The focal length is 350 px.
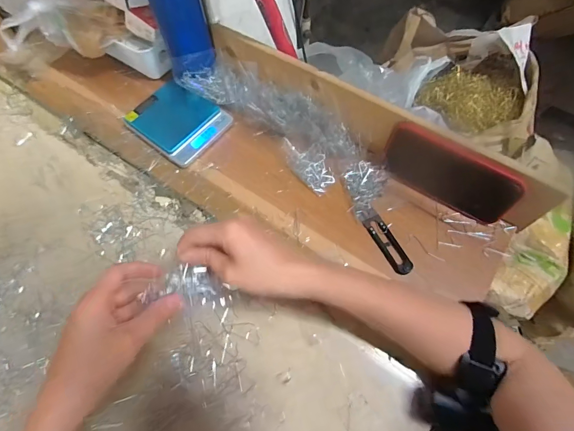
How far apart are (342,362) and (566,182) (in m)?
0.513

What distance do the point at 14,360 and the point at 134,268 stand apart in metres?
0.205

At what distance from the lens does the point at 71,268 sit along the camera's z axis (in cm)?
42.0

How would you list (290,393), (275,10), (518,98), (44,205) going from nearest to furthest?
(290,393)
(275,10)
(44,205)
(518,98)

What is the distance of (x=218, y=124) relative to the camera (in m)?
0.498

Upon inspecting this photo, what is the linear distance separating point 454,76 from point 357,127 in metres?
0.491

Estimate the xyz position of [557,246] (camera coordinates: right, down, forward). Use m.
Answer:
(0.448, 0.052, 0.576)

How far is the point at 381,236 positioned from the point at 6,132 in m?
0.553

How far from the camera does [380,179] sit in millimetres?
464

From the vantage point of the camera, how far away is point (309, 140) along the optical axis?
0.474 m

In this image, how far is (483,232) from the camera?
426mm

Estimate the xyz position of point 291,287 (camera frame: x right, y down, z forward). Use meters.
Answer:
(0.004, 0.065, 0.312)

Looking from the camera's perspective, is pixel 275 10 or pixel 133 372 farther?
pixel 275 10

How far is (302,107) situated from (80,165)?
0.316 metres

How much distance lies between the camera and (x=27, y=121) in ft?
1.712

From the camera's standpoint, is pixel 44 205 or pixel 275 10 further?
pixel 44 205

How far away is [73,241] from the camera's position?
0.435 metres

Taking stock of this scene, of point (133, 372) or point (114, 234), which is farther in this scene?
point (114, 234)

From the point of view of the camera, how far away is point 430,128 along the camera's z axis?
0.405m

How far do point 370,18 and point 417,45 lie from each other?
1.241 m

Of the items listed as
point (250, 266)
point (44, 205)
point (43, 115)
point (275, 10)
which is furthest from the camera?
point (43, 115)

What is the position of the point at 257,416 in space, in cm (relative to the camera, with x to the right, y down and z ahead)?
(-3.0, 20.0, 34.7)

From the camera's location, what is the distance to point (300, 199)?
1.489 ft
